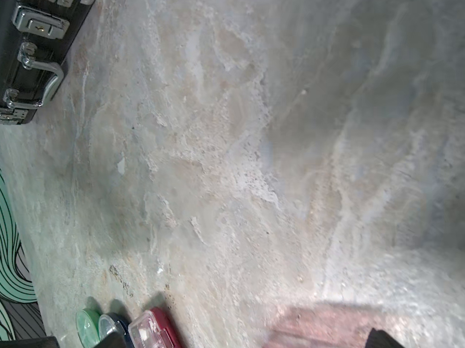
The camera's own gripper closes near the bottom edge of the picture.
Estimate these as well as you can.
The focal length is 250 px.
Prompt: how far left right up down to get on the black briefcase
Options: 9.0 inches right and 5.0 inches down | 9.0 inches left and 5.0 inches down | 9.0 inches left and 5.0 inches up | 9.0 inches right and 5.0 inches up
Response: 9.0 inches left and 5.0 inches up

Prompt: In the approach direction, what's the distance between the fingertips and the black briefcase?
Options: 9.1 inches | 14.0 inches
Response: 9.1 inches

